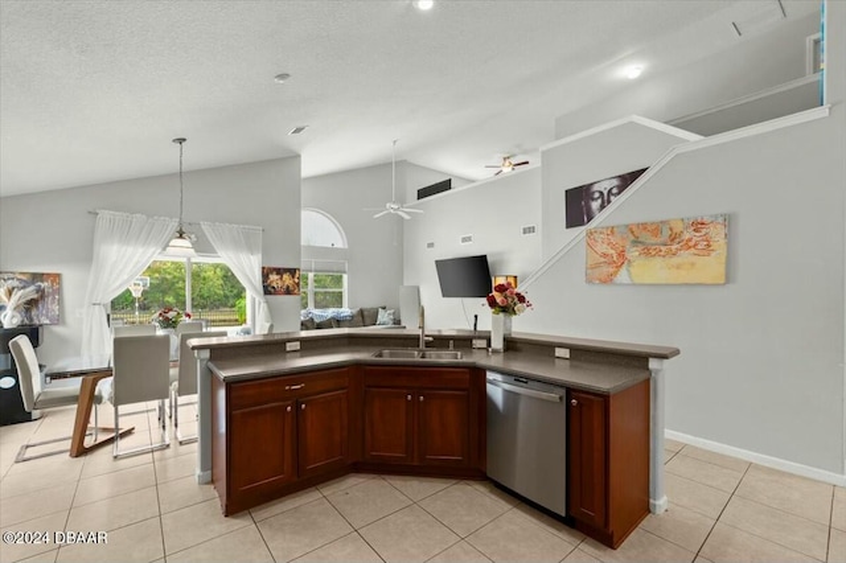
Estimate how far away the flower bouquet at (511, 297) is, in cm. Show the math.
Edges: (486, 302), (530, 302)
Actual size ≈ 35.8 cm
Size in the image = 530 - 486 = 44 px
Focal length ≈ 380 px
Distance from the camera = focal length × actual size / size in the image = 380 × 35.8 / 44 = 309.2 cm
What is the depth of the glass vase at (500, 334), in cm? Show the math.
Edges: (501, 313), (500, 352)
Actual size ≈ 32.0 cm
Size in the image = √((501 - 500)² + (352 - 313)²) = 39 px
Distance from the camera = focal length × actual size / size in the image = 380 × 32.0 / 39 = 311.8 cm
